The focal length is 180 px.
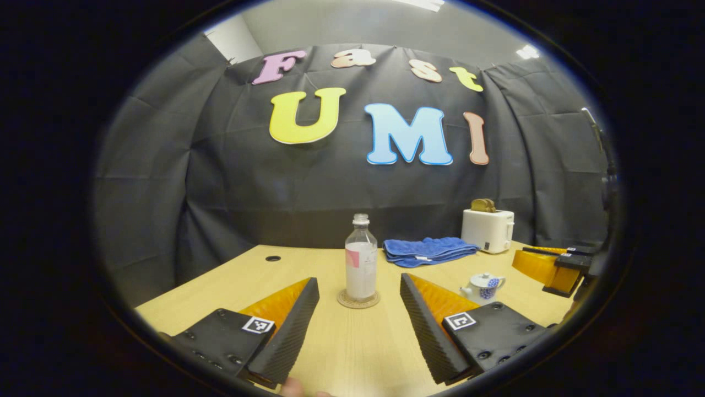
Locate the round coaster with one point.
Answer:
[358,300]

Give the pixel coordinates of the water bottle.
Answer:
(361, 259)

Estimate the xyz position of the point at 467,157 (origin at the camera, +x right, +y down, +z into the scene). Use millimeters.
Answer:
(542, -235, 687)

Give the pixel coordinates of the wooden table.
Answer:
(341, 353)

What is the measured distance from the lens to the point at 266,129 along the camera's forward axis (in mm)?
650

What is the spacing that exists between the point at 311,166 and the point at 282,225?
0.297 meters

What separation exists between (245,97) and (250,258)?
2.883 ft

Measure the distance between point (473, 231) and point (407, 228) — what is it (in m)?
0.291

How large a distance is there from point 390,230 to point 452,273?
32.1 cm

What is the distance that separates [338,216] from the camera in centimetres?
67.3

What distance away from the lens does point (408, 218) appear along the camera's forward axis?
2.214ft

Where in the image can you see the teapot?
(483,286)

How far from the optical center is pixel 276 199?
0.663 meters

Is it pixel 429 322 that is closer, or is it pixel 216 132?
pixel 429 322

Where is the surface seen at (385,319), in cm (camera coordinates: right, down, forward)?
(5.8, 24.3, 24.9)

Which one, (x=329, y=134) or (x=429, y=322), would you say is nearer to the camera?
(x=429, y=322)

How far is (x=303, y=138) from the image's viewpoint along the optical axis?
2.117 feet

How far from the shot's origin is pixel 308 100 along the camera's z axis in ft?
2.126

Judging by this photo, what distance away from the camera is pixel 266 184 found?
65.7cm

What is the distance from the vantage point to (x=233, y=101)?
0.628 metres

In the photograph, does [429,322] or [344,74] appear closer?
[429,322]
